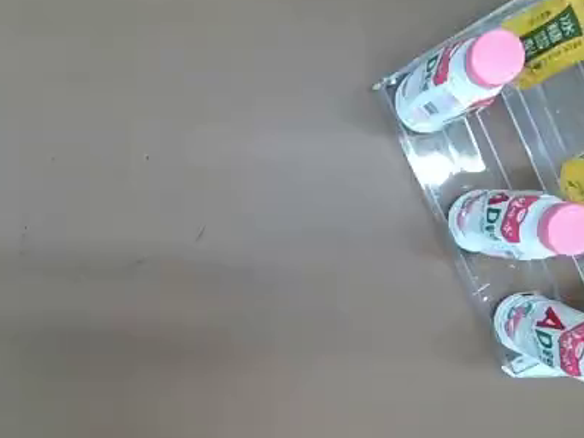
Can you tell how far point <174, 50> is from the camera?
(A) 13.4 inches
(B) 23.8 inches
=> (B)
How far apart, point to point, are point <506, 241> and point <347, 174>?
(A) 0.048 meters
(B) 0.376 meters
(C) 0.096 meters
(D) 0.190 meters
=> (D)
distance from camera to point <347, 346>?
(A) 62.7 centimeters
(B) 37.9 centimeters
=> (A)
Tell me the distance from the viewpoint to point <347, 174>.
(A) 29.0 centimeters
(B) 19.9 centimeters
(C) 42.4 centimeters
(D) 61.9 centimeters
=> (D)
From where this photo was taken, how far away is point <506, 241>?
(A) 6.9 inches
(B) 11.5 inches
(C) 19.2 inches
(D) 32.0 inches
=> (C)
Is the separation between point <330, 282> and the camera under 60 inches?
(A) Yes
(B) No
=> (A)
